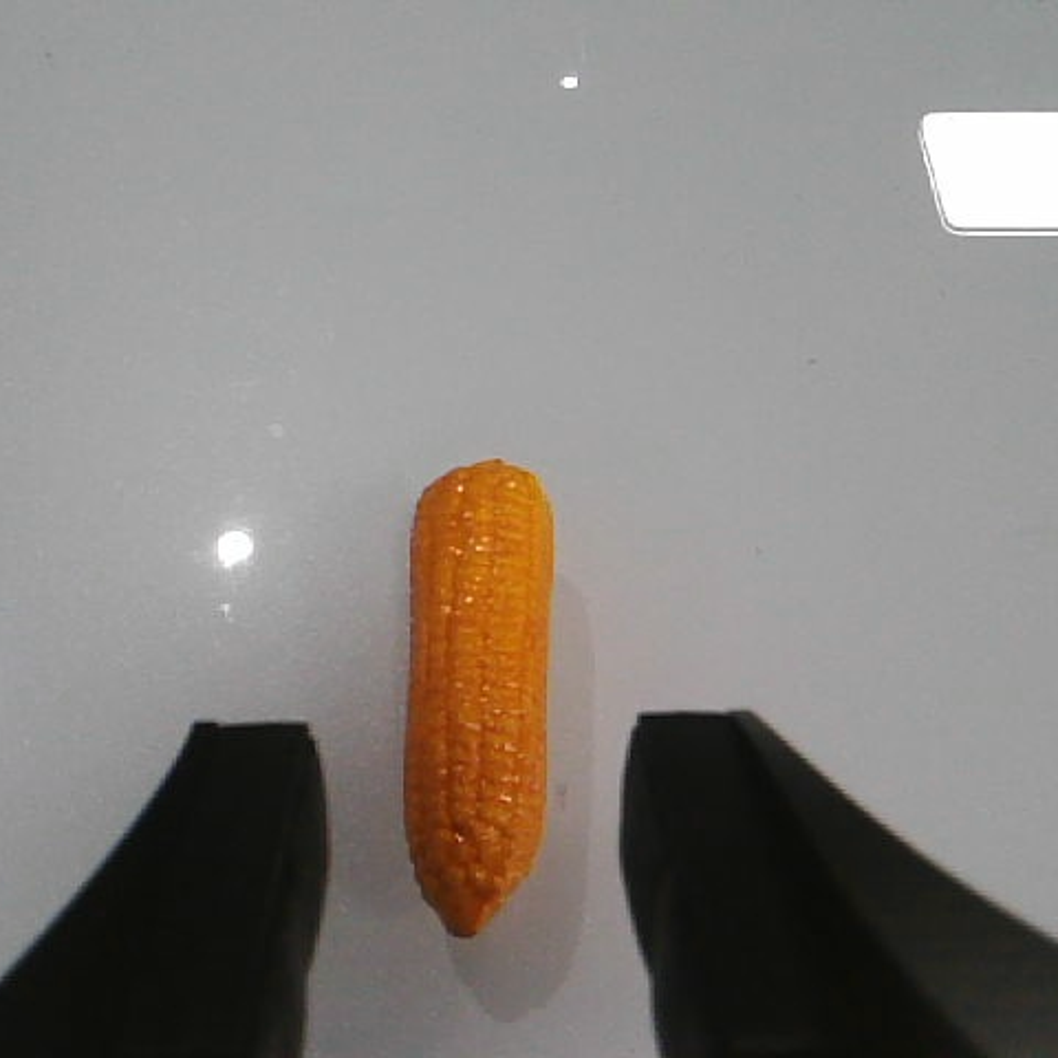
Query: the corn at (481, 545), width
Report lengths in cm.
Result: It measures about 3.7 centimetres.
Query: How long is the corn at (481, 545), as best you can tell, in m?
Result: Around 0.132 metres, longest side.
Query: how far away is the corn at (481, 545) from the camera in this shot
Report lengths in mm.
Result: Its depth is about 314 millimetres.
